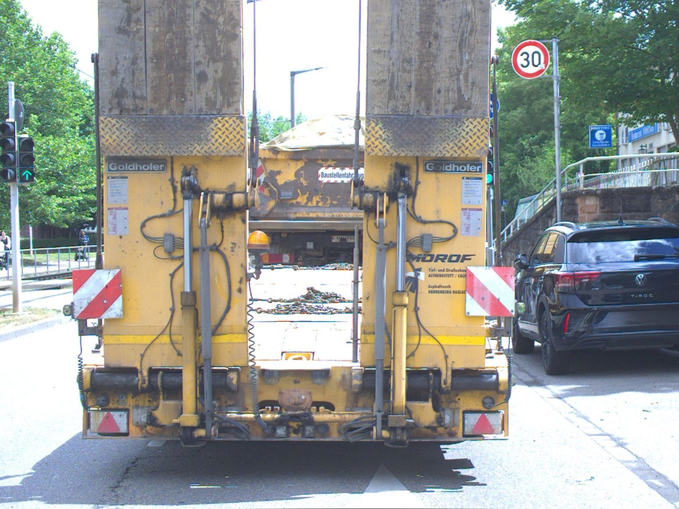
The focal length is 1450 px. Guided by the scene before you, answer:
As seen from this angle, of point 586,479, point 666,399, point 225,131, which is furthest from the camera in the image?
point 666,399

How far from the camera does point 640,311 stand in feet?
46.7

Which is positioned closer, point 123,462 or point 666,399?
point 123,462

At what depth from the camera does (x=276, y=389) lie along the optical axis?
339 inches

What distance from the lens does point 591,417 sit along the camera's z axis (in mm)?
11770

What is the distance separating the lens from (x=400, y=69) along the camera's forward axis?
8269 millimetres

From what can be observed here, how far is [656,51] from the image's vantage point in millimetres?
25756

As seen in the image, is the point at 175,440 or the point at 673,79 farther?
the point at 673,79

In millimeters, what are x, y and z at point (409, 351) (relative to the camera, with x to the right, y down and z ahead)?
(401, 553, 8327)

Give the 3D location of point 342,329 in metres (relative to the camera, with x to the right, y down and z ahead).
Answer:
(0.02, 0.50, 9.79)

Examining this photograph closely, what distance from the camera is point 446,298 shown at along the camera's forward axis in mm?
8694

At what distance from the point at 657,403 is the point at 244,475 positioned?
484cm

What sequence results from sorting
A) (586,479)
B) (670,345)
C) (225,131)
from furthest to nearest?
(670,345) → (586,479) → (225,131)

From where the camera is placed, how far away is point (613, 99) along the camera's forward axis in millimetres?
24843

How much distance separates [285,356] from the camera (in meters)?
8.99

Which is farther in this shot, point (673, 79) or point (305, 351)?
point (673, 79)

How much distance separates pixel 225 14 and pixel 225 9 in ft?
0.10

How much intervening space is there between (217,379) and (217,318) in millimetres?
355

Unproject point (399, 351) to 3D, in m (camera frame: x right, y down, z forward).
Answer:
(0.35, 0.56, 8.40)

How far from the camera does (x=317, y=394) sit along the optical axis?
28.3ft

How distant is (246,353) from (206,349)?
0.80 feet

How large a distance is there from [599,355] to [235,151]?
772cm

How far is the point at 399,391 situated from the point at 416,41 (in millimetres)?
1995
